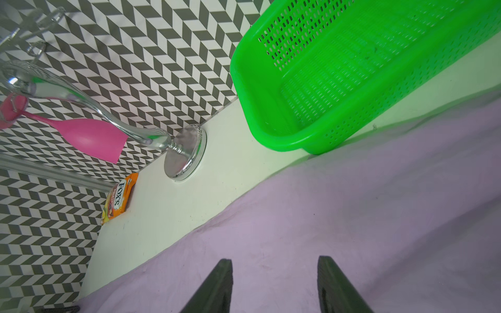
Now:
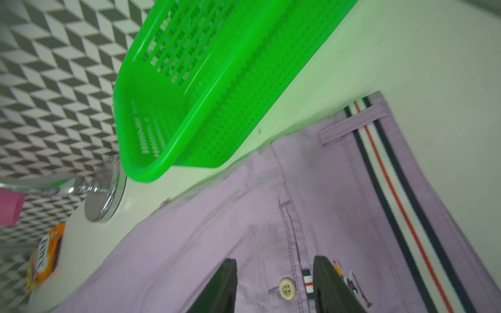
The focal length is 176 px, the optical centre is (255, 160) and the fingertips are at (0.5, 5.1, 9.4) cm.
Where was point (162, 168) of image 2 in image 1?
[303, 143]
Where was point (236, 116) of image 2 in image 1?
[371, 106]
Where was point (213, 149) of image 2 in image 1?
[335, 133]
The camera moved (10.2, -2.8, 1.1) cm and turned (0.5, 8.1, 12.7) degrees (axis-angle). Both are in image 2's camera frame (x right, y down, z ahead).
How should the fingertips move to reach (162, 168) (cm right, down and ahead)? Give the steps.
Same point in image 1: (303, 143)
Lens distortion: small
With the camera's turn undone = (303, 143) rotated by (-0.5, -8.1, -12.7) degrees = (273, 138)
Parallax in x = 273 - 162 = 111 px
Pixels from centre = 273 - 255 = 18 px
Depth = (focal length * move right - pixels from centre * move ahead) / parallax = (176 * 10.2 - 18 * 1.1) / 111 = (1795.2 - 19.8) / 111 = 1775.4 / 111 = 16.0 cm
Right of the camera = (x - centre x) * depth / focal length = (162 - 255) * 16.0 / 176 = -8.5 cm
Down from the camera = (y - centre y) * depth / focal length = (168 - 160) * 16.0 / 176 = 0.7 cm
Offset = (right, down, depth) - fingertips = (-8.5, 0.7, 16.0) - (0.5, 5.1, 9.4) = (-9.0, -4.4, 6.6) cm
Would closing now pinch that exact spot? no
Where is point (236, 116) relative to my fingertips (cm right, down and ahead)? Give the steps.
Same point in image 1: (371, 106)
Lens distortion: small
With the camera's turn undone = (371, 106) rotated by (-0.5, -8.1, -12.7) degrees = (325, 92)
Parallax in x = 325 - 236 = 89 px
Pixels from centre = 325 - 255 = 70 px
Depth = (focal length * move right - pixels from centre * move ahead) / parallax = (176 * 10.2 - 70 * 1.1) / 89 = (1795.2 - 77) / 89 = 1718.2 / 89 = 19.3 cm
Right of the camera: about -2.1 cm
Down from the camera: about -4.5 cm
Offset = (right, down, depth) - fingertips = (-2.1, -4.5, 19.3) - (0.5, 5.1, 9.4) = (-2.6, -9.6, 9.9) cm
Would closing now pinch that exact spot? no
